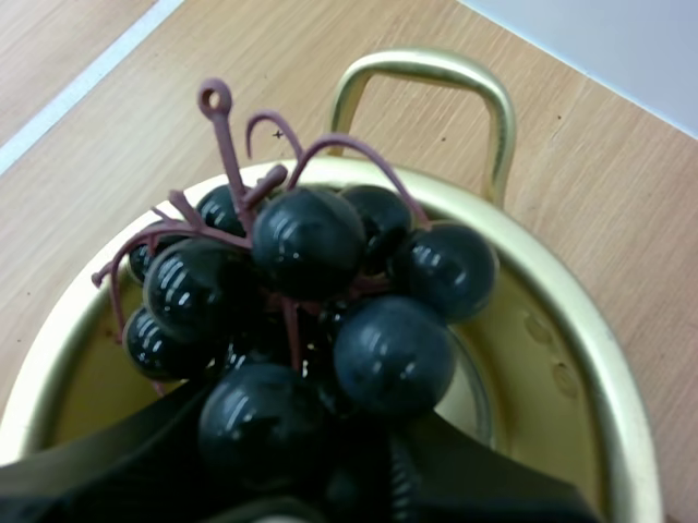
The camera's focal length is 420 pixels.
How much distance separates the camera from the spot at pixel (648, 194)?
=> around 18.9 centimeters
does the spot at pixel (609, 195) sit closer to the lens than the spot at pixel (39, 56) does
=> yep
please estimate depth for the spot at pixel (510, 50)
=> around 21.1 centimeters
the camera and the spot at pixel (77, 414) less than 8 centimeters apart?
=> nope
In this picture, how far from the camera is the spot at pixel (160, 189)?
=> around 20.6 centimeters
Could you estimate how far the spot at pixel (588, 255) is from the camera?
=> around 18.4 centimeters
